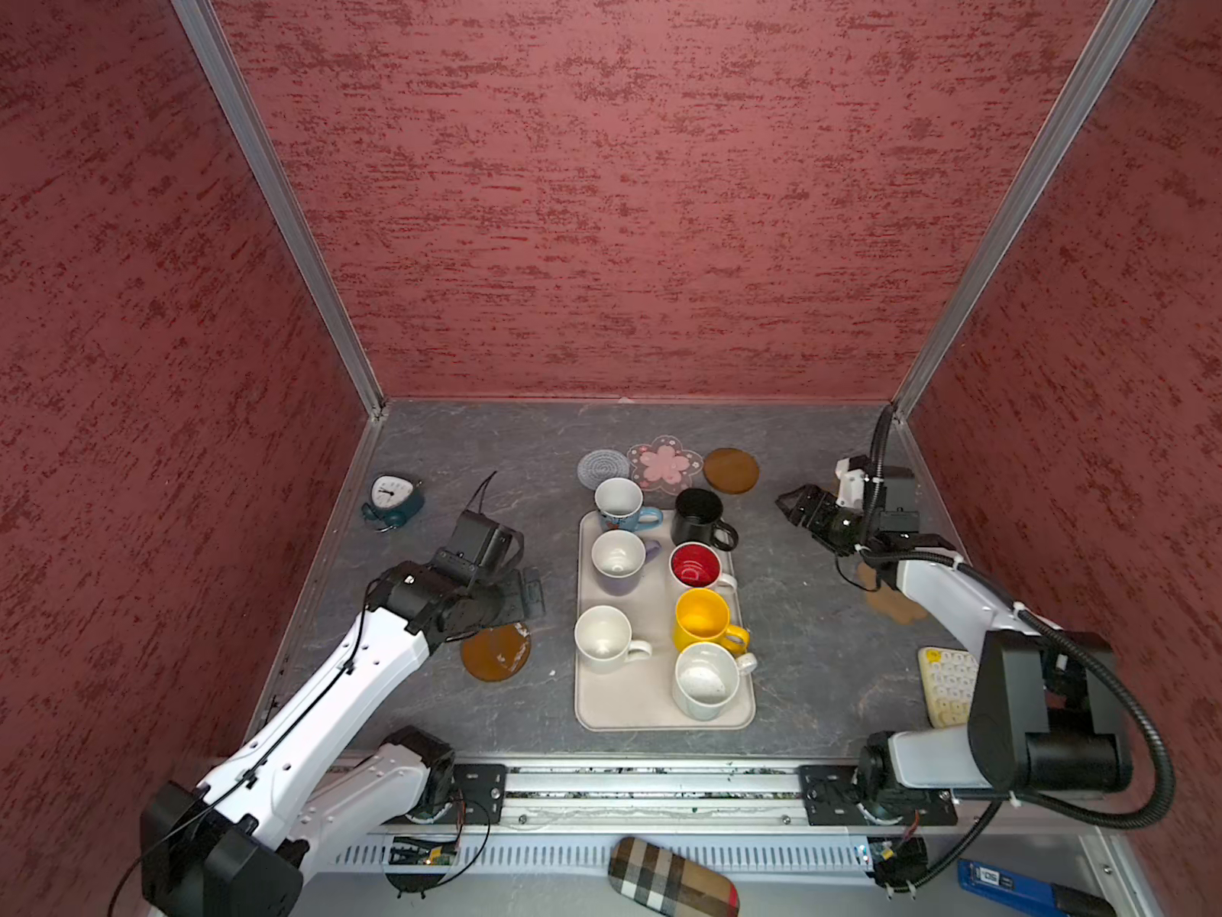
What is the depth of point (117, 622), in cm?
62.5
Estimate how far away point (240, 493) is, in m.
0.84
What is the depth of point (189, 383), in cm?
73.3
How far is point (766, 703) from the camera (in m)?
0.84
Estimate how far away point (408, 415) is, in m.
1.22
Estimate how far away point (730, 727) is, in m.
0.81
